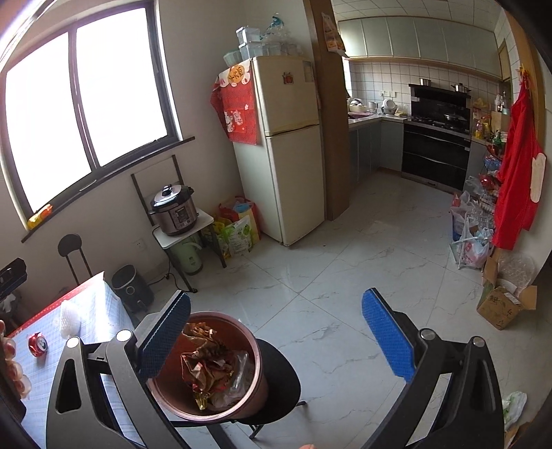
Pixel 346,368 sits 0.8 meters from the camera.
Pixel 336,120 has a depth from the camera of 1.4 meters.
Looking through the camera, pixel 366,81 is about 2.5 meters away.
